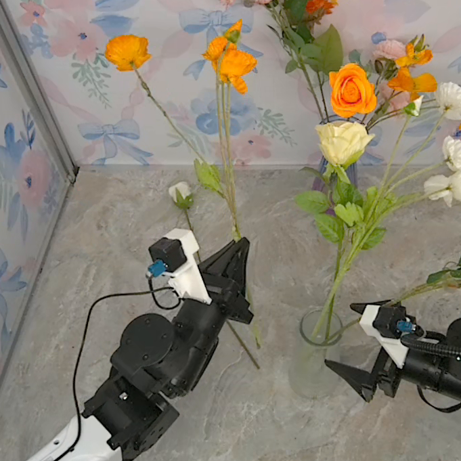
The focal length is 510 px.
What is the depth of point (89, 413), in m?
0.543
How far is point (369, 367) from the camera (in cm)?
92.3
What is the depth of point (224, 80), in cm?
61.0
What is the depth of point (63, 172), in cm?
124.1
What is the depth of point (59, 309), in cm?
99.7
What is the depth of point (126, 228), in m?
1.122
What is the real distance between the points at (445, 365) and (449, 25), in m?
0.679
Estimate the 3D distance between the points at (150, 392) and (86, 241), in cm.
66.4
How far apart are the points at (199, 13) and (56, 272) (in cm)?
59.7
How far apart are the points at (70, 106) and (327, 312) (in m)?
0.767
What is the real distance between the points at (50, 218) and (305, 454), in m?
0.795
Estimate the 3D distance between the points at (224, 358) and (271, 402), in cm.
11.9
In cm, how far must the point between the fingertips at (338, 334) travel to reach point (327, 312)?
3.7
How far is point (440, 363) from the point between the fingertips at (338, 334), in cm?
14.9
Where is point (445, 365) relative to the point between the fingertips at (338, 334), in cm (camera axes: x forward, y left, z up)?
-11.0, -12.2, -1.5
